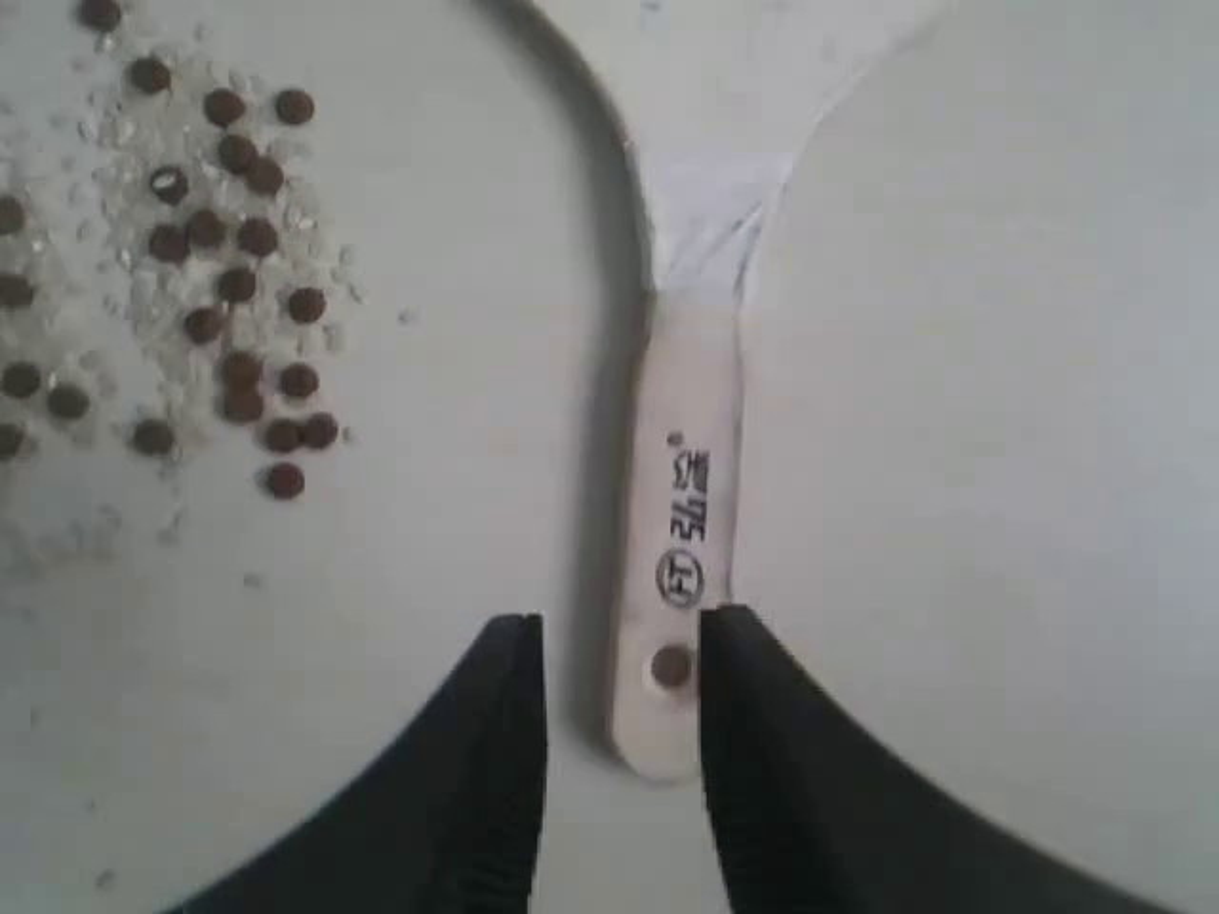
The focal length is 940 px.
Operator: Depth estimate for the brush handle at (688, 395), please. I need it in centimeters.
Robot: Approximately 20.1cm
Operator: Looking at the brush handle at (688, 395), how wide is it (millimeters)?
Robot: Approximately 23mm
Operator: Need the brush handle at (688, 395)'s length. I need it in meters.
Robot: Approximately 0.107m
